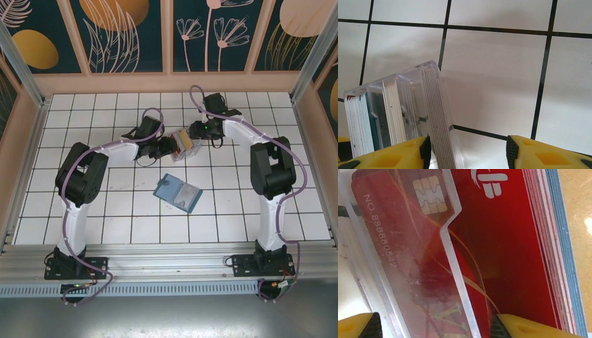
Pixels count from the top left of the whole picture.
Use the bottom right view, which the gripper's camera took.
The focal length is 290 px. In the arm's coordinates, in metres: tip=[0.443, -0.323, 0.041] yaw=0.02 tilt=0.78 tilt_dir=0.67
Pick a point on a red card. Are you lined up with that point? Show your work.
Red card: at (506, 235)
Spot straight below the gripper: (425, 321)
Gap right in the image ~ 0.005 m
Gap up in the image ~ 0.031 m
Image right, in the arm's axes = (cos(yaw), sin(yaw)) = (cos(0.02), sin(0.02)) = (1.000, 0.020)
Image up, in the arm's axes = (-sin(yaw), cos(yaw)) = (-0.020, 1.000)
Move = gap right * image right + gap up * image up = 0.005 * (1.000, 0.020) + 0.031 * (-0.020, 1.000) = (0.004, 0.031) m
Target = tip + move = (0.443, -0.323) + (0.004, 0.031) = (0.447, -0.292) m
Distance to move = sqrt(0.004**2 + 0.031**2) = 0.031 m
Lined up (within 0.02 m)? 0.031 >= 0.02, so no
